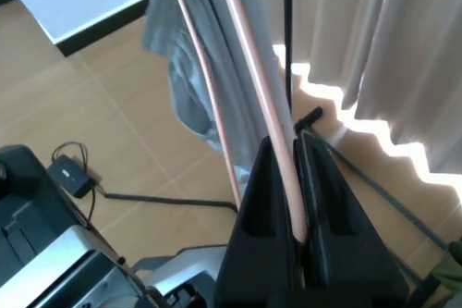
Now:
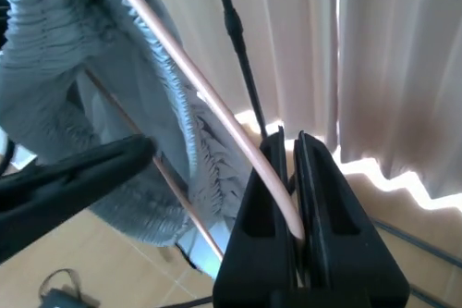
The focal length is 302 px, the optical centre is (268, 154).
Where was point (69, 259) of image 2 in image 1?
[83, 136]
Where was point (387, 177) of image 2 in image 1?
[395, 142]
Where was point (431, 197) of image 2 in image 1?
[431, 171]
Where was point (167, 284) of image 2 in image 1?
[164, 180]
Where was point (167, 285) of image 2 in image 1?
[164, 180]
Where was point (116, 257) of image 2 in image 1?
[125, 145]
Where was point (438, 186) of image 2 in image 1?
[440, 163]
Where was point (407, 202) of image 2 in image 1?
[407, 170]
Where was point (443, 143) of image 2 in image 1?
[459, 120]
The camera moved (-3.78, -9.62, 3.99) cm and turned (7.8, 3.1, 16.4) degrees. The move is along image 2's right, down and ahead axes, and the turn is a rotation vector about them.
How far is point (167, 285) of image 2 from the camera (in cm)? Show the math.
Same point in image 1: (164, 180)
Lens distortion: small
Without the rotation = (164, 180) rotated by (-7.8, -3.1, -16.4) degrees = (161, 255)
Disparity in y = 255 - 285 = -30 px
Pixels from centre = 255 - 154 = 101 px
Depth = (focal length × move down - pixels from centre × move ahead) / disparity = (302 × (-9.62) - 101 × 3.99) / (-30) = (-2905.24 - 402.99) / (-30) = -3308.23 / (-30) = 110.3 cm
